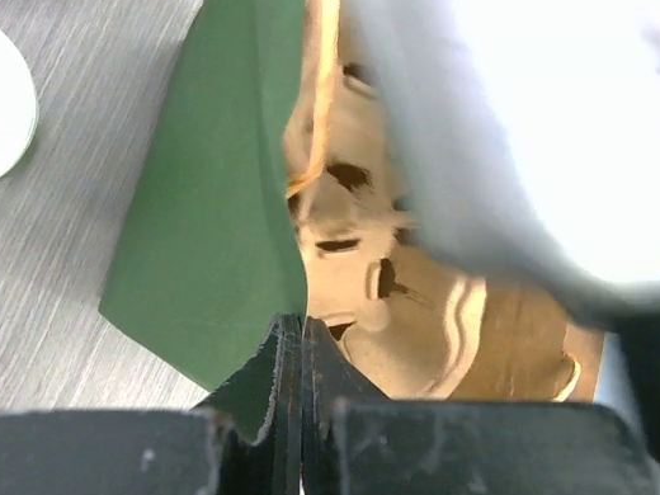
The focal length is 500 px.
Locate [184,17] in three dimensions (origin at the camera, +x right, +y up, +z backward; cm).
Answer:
(-10.7, 16.9, -36.5)

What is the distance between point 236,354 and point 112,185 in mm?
230

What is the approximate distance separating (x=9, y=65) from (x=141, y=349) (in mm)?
212

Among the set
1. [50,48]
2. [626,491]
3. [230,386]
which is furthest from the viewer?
[50,48]

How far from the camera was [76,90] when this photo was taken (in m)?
0.339

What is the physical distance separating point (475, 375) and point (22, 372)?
0.989 feet

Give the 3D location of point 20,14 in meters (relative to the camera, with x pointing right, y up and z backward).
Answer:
(-0.205, 0.155, -0.325)

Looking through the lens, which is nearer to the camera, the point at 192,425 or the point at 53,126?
the point at 192,425

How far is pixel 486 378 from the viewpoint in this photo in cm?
22.1

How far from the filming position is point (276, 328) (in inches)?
5.00

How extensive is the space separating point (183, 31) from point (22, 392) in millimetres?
284

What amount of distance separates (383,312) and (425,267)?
1.45 inches

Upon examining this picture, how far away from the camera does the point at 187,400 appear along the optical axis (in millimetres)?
379

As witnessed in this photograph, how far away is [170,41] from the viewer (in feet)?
1.190

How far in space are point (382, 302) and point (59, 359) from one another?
242mm

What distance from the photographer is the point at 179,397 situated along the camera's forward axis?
0.377m

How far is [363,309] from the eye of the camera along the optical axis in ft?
0.830

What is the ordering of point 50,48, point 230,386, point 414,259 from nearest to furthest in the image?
point 230,386 < point 414,259 < point 50,48

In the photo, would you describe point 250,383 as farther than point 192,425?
Yes

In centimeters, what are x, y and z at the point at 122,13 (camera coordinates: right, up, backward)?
(-14.6, 16.5, -34.8)

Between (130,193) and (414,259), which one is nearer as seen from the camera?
(414,259)

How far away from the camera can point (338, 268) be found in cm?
23.9

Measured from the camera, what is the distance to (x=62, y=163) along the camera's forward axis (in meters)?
0.338
